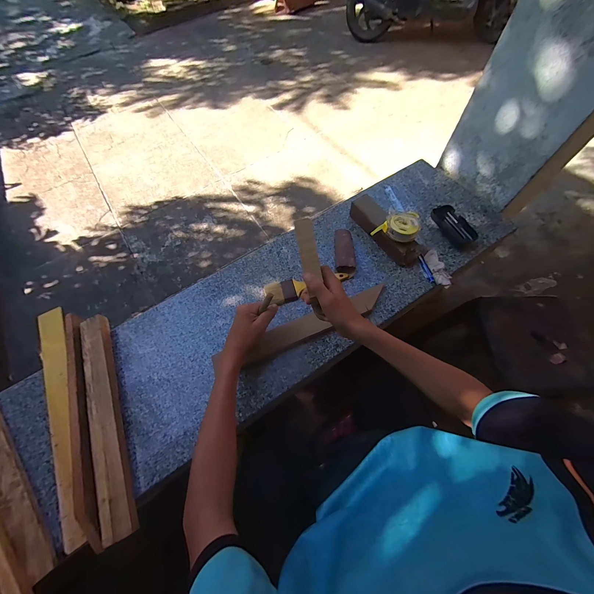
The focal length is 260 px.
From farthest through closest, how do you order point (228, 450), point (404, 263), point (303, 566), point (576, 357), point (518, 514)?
point (576, 357)
point (404, 263)
point (228, 450)
point (303, 566)
point (518, 514)

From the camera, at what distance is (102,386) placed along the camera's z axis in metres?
0.459

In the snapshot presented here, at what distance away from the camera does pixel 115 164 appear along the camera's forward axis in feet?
6.526

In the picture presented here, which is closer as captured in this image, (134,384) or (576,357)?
(134,384)

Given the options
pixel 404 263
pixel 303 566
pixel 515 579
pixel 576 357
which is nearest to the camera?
pixel 515 579

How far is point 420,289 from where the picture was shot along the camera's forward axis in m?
0.535

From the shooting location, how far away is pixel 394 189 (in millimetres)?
661

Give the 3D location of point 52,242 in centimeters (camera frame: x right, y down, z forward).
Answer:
(-157.9, -34.9, 167.5)

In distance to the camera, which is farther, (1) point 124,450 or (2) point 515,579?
(1) point 124,450

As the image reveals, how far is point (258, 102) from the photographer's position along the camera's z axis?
2298 mm

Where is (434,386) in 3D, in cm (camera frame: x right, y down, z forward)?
(19.1, 12.4, 36.0)

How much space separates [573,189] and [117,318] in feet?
8.658

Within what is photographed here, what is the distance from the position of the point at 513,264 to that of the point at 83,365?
65.07 inches

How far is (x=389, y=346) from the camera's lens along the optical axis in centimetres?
37.2

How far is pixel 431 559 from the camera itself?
7.99 inches

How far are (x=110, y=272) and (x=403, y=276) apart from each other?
1.705 m

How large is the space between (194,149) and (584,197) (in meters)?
2.554

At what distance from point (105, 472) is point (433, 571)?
0.452 m

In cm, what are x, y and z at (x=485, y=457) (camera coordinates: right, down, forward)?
(18.9, 16.1, 26.1)

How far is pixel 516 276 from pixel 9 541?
5.826 feet

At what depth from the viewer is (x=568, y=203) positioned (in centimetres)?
142.3

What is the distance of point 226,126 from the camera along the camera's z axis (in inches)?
86.18

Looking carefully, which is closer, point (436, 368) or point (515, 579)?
point (515, 579)
